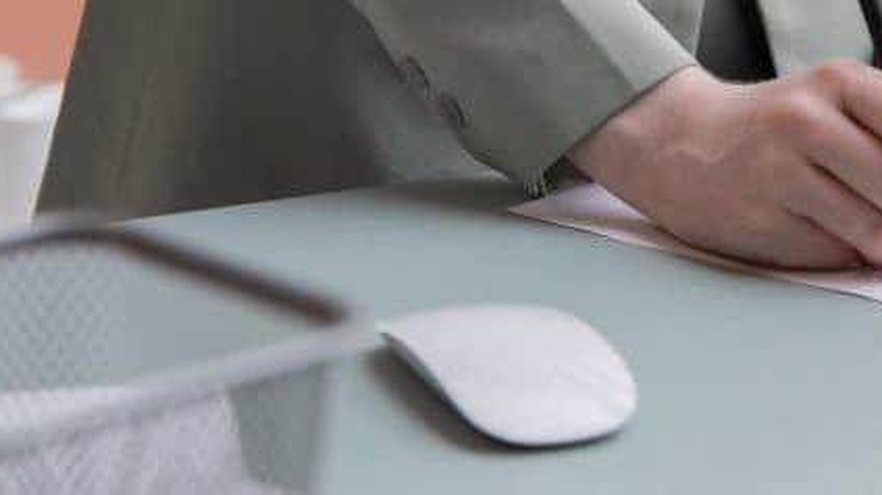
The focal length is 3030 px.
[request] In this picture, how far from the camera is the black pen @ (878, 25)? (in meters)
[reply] approximately 1.169m
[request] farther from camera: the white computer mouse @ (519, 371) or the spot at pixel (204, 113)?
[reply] the spot at pixel (204, 113)
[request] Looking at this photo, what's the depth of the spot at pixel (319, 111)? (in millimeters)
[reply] approximately 1311mm
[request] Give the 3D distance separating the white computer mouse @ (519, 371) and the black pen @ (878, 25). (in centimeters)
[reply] approximately 27.8cm
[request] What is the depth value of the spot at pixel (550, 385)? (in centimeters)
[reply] approximately 94.2cm
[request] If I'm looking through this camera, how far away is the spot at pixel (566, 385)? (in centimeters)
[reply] approximately 94.2cm
